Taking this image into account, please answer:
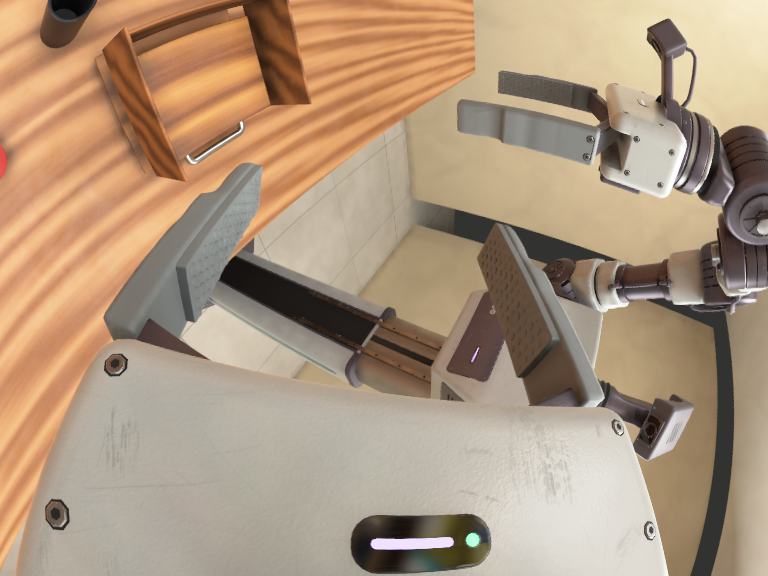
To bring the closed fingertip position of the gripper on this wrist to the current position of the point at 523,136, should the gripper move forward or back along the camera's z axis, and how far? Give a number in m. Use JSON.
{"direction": "forward", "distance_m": 0.037}

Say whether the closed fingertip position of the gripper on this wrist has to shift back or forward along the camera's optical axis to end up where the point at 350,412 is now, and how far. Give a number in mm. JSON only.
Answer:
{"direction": "back", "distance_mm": 97}

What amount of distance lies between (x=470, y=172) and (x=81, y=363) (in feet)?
8.221

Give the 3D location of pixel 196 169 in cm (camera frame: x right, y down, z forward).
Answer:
(-25.2, -16.0, 38.1)

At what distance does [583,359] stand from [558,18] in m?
2.113

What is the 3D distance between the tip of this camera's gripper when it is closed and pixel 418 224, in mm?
3131

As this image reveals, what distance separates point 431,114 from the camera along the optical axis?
2.167m

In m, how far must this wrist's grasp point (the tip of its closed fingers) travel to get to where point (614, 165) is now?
0.160

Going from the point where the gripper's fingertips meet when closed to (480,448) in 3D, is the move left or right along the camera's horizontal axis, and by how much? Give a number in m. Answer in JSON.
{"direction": "right", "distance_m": 0.017}

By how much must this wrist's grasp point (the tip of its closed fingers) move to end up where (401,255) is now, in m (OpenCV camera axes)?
(0.151, -0.244, 2.686)

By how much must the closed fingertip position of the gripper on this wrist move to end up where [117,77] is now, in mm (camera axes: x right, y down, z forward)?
(-248, -165, 55)

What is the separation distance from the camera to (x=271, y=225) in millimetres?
1575

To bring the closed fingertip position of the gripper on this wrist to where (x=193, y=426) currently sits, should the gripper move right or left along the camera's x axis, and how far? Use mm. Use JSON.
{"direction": "left", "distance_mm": 23}

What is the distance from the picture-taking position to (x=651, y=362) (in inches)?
72.15

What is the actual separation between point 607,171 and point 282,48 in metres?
0.366

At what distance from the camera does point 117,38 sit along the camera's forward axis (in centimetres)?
15.7

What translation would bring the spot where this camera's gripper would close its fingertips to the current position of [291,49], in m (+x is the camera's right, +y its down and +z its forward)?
(-0.105, -0.245, 0.167)

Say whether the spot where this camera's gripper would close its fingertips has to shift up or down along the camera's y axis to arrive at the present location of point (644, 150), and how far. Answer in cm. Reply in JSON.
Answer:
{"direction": "up", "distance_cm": 5.0}

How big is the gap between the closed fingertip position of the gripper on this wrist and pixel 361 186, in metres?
2.109

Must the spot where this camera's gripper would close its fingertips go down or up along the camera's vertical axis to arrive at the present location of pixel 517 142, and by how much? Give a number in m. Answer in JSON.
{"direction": "up", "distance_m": 0.059}
